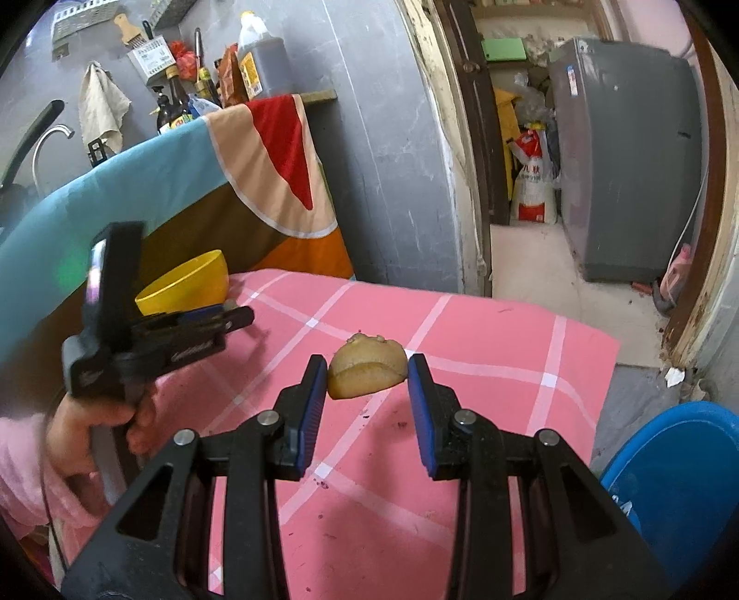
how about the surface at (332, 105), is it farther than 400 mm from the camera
yes
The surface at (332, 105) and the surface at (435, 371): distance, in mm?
594 mm
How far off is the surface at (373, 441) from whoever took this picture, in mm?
155 mm
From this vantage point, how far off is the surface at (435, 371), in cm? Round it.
18 cm
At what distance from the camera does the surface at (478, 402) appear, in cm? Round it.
15 cm
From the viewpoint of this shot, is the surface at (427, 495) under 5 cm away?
no
